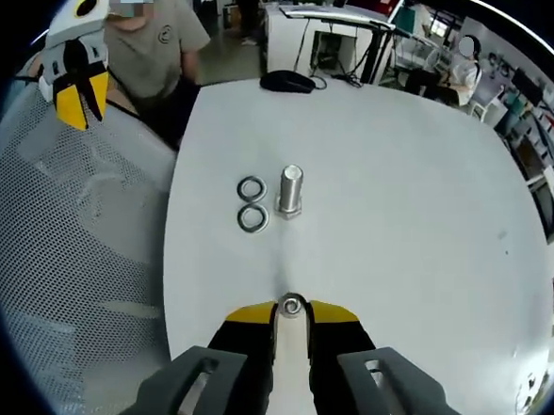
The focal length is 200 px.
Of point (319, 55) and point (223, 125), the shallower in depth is point (223, 125).
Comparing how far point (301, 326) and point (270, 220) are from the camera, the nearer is point (301, 326).
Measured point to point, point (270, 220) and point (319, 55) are 2812 millimeters apart.
